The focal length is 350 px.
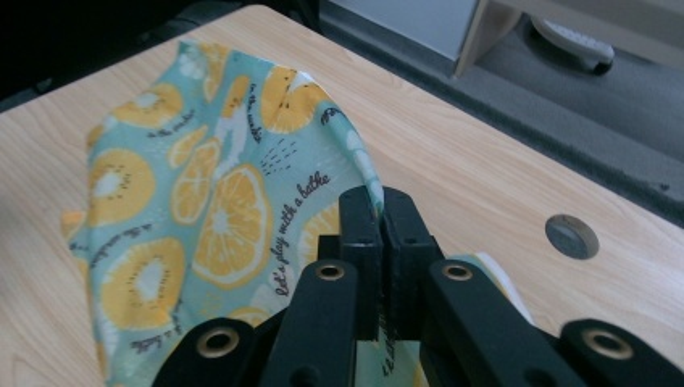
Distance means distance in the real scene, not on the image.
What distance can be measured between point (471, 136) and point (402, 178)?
0.356 ft

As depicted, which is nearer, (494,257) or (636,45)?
(494,257)

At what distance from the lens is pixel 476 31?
128.7 centimetres

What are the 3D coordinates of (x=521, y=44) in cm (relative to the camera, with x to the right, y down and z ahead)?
(82.9, -68.4, 160.1)

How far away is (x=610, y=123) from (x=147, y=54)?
1.523 meters

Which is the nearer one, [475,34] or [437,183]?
[437,183]

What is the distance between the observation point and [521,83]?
56.20 inches

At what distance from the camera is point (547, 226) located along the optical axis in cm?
33.9

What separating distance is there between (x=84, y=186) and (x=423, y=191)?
0.336 meters

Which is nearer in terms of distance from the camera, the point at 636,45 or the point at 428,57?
the point at 636,45

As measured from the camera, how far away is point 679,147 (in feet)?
4.086

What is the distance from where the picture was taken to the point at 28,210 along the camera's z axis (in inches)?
12.74

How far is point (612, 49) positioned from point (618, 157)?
0.550 metres

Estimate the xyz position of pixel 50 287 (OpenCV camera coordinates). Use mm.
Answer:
(-236, 77, 283)

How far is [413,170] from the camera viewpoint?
37.2cm

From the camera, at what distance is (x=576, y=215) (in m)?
0.347

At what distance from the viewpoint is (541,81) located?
1437 mm
